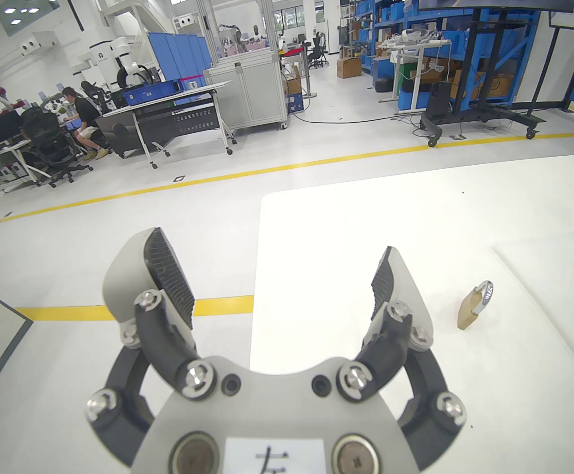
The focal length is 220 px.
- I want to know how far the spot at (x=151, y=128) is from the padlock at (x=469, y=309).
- 3.43 meters.
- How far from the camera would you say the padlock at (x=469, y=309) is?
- 0.24 meters.
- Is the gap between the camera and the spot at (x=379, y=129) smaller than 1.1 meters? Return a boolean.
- False
